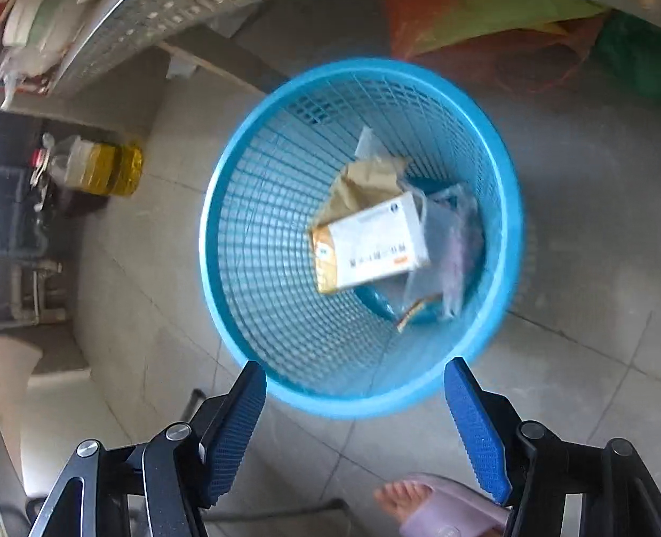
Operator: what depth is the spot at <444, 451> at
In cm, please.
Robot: About 35.7 cm.
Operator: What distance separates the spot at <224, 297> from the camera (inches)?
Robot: About 10.5 in.
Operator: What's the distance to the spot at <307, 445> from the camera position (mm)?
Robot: Its depth is about 469 mm.
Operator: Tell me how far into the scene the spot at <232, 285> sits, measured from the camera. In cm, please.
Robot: It's about 27.9 cm away.
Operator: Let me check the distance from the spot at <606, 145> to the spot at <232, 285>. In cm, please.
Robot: I'd say 42.4 cm.
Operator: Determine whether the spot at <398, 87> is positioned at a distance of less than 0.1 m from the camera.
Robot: no
